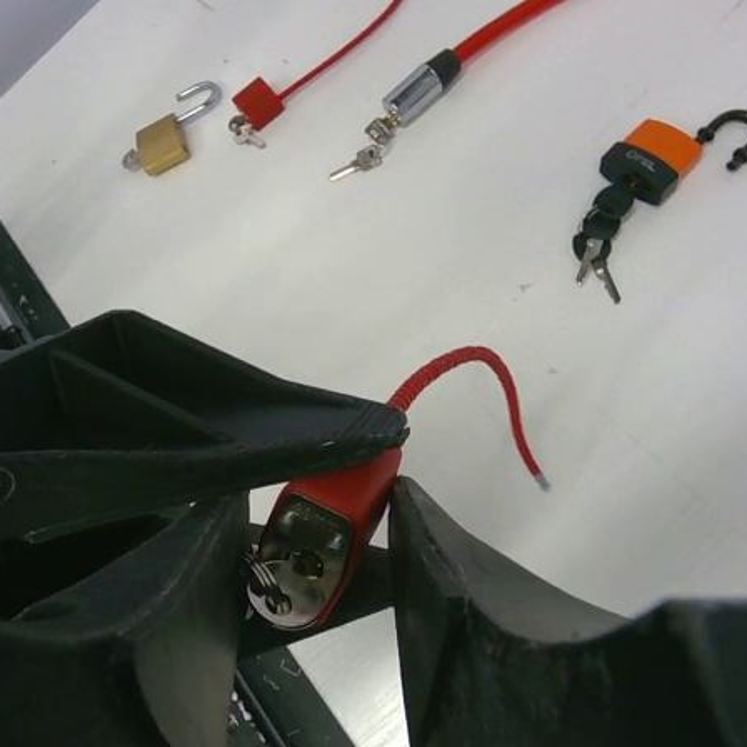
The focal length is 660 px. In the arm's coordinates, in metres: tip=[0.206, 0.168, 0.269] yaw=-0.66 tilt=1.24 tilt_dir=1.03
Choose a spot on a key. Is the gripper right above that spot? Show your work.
Key: at (370, 157)
Going straight down, the gripper lands at: (319, 488)
Gap right in the picture ≈ -0.051 m, after correcting for the viewing angle (in raw pixels, the point is right of the landing spot)
Gap up in the picture ≈ 0.311 m
Picture right, in the arm's axes = (cos(yaw), sin(yaw)) = (cos(-0.66), sin(-0.66)) = (0.790, -0.613)
Picture up, in the arm's axes = (-sin(yaw), cos(yaw)) = (0.613, 0.790)
Move = gap right × picture right + gap up × picture up = -0.051 × (0.790, -0.613) + 0.311 × (0.613, 0.790) = (0.150, 0.277) m
New position = tip + move = (0.206, 0.168) + (0.150, 0.277) = (0.356, 0.445) m
Length of the move = √(0.150² + 0.277²) = 0.315 m
Lined up (within 0.02 m)? 0.315 ≥ 0.02, so no
